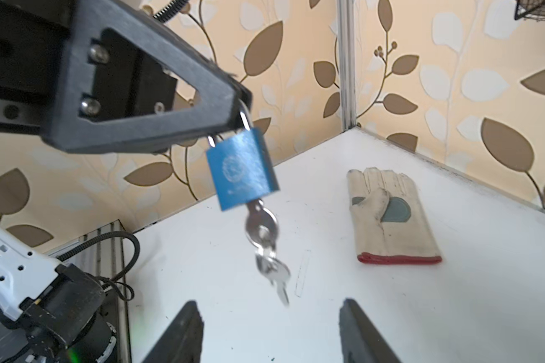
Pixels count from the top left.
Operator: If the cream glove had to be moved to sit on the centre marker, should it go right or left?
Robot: left
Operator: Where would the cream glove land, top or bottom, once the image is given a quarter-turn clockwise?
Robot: bottom
